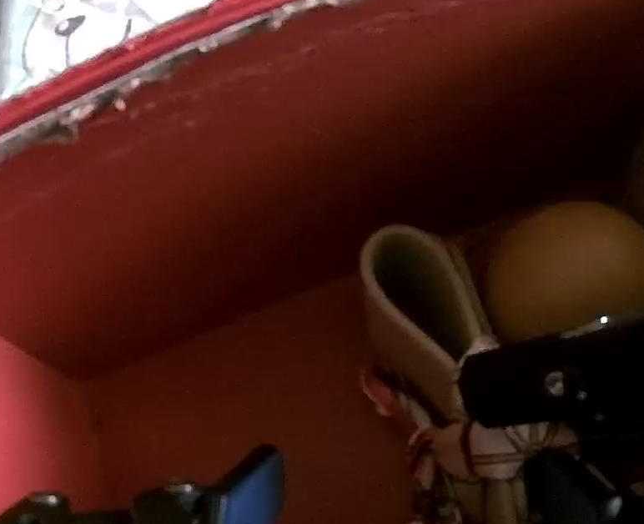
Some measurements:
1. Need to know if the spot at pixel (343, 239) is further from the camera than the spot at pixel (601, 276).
Yep
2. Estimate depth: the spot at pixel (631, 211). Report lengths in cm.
19.0cm
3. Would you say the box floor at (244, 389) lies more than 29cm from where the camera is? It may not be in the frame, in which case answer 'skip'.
Nope
